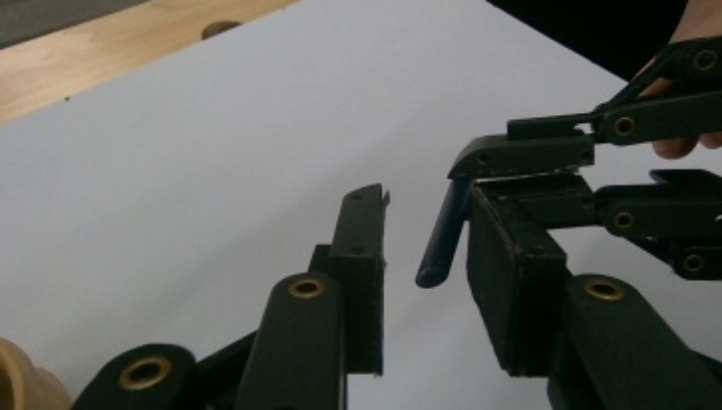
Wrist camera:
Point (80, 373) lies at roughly 0.209 m from the camera.
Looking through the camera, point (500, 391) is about 0.231 m away.
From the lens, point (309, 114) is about 0.334 m away.
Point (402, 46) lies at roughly 0.403 m from the camera.
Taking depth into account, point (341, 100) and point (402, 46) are 0.101 m apart.
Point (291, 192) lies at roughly 0.289 m from the camera.
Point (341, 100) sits 0.348 m from the camera.
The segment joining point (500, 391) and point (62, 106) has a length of 0.334 m.
